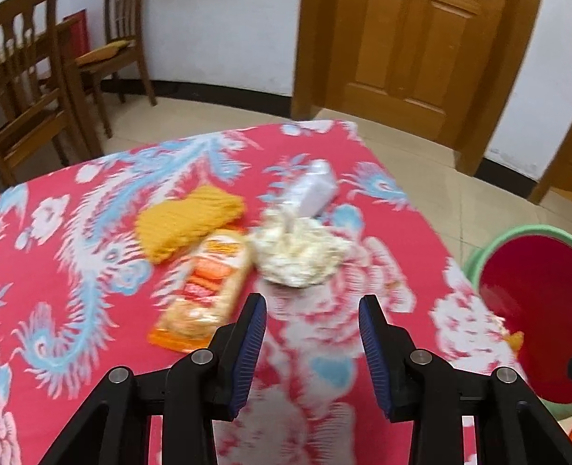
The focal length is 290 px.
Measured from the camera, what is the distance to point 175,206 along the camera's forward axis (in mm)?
229

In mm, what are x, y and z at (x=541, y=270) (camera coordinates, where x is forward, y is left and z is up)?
(296, -366, -59)

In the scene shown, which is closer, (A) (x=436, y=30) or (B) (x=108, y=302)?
(B) (x=108, y=302)

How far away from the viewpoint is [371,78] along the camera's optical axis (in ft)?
4.257

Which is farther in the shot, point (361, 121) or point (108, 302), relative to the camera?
point (361, 121)

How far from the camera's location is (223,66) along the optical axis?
1.370m

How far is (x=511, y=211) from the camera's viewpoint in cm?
106.3

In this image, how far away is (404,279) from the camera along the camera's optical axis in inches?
8.36

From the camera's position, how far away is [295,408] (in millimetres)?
152

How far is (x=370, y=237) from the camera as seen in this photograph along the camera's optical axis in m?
0.240

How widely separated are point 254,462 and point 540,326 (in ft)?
1.586

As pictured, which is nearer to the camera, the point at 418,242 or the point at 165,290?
the point at 165,290

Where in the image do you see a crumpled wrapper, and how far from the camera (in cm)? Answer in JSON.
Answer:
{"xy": [296, 251], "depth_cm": 18.7}

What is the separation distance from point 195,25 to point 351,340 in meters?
1.671

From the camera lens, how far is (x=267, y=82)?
1.357m

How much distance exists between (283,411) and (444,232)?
1019 mm

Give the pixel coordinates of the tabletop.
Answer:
(64,281)

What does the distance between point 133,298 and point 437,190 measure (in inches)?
48.30

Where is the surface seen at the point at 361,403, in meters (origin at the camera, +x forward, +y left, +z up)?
(0.153, -0.044, -0.107)
